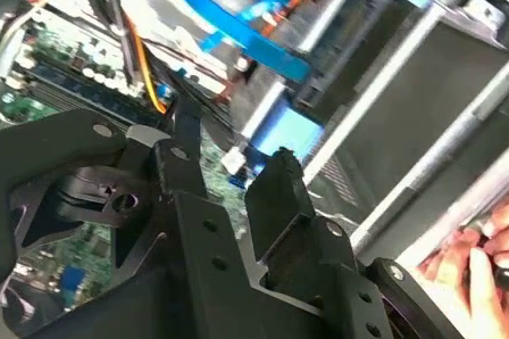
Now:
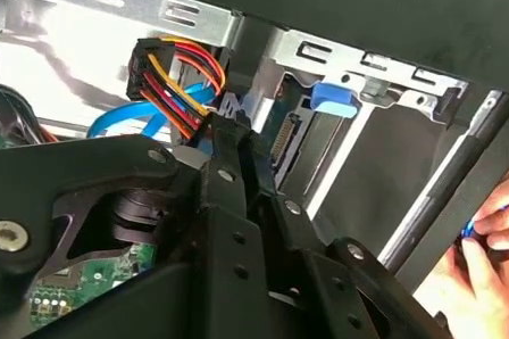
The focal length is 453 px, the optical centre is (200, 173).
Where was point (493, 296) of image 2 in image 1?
[490, 318]
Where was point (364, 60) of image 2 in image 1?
out of view
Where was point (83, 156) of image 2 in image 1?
on the gripper
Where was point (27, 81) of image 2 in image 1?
out of view
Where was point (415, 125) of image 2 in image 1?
[467, 67]
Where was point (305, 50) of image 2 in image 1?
out of view
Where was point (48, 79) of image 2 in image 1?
out of view
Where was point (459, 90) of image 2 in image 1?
out of view
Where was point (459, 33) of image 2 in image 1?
out of view
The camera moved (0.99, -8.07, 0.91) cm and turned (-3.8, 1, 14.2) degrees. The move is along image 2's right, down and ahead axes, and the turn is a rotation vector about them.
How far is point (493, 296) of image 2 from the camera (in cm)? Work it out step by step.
In image 1: (490, 318)
Lens distortion: too large to triangulate
Depth by eye: about 43.4 cm
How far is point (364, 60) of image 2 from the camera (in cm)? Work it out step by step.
In image 1: out of view, so can't triangulate
Depth by eye: about 15.4 cm
